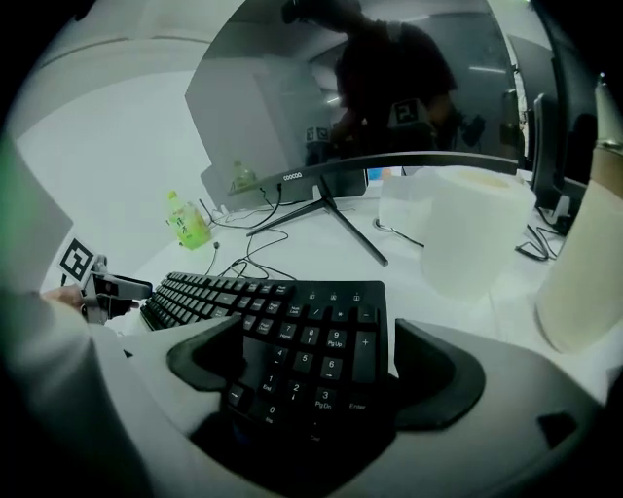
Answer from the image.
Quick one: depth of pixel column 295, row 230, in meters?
Seen from the camera, pixel column 295, row 230 lies at a depth of 0.313 meters.
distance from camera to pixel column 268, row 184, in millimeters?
Pixel column 268, row 184 appears at a camera distance of 292 millimeters.
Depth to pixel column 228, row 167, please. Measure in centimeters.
Pixel column 228, row 167 is at a depth of 32.3 centimeters.
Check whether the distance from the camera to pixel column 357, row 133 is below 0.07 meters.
No.
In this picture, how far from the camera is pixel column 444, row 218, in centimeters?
The camera sees pixel column 444, row 218 at a depth of 14.7 centimeters.
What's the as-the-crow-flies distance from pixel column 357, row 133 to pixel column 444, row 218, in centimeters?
Straight-line distance, pixel column 357, row 133 to pixel column 444, row 218: 15.1 centimeters.
